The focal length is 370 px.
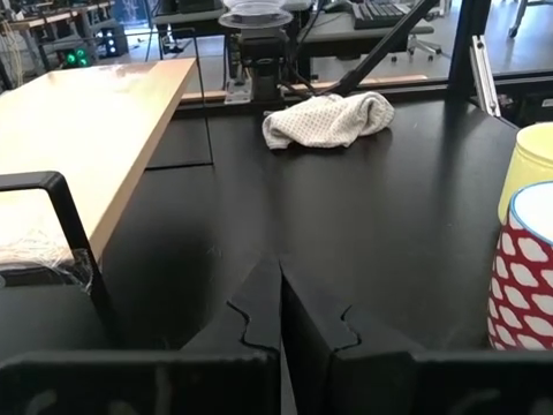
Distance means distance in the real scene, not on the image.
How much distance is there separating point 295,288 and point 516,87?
0.80 meters

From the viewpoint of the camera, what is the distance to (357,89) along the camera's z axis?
2.502 feet

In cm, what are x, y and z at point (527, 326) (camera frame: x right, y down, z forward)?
(14.4, 6.9, 22.6)

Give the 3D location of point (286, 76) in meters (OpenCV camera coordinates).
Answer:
(0.018, -0.265, 0.762)

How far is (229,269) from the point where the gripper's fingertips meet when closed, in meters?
0.24

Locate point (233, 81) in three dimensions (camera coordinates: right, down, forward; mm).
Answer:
(-100, -286, 842)

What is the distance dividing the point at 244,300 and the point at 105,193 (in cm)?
13.4

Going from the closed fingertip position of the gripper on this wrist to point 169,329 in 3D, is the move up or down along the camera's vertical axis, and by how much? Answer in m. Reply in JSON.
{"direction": "down", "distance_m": 0.075}

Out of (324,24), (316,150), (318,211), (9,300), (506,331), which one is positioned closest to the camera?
(506,331)

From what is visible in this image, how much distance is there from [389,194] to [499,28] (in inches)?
200.08

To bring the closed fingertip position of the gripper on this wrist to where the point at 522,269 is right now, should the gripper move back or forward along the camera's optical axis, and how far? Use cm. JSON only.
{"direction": "forward", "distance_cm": 10.4}

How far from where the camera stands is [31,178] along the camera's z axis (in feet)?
0.39

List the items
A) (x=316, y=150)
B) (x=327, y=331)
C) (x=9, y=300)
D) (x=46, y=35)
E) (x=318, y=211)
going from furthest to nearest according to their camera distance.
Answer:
(x=46, y=35) > (x=316, y=150) > (x=318, y=211) > (x=9, y=300) > (x=327, y=331)

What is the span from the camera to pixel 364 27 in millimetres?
1043

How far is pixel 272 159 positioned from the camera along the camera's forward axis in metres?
0.53

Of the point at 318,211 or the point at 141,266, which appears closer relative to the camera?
the point at 141,266

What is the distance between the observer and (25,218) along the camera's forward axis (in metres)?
0.16

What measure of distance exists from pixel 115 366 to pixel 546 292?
9.19 inches

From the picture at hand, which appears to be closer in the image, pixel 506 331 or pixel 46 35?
pixel 506 331

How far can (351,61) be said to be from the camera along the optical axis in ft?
3.51

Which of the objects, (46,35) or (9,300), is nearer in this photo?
(9,300)

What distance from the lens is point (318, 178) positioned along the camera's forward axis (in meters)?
0.48

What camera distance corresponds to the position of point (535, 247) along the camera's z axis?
0.20 m

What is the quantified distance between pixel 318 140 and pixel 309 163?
0.05 meters

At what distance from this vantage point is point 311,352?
2.82 inches

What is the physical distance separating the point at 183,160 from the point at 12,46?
425.8 cm

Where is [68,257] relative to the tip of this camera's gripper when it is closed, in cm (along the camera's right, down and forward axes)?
(-7.9, -0.1, 2.3)
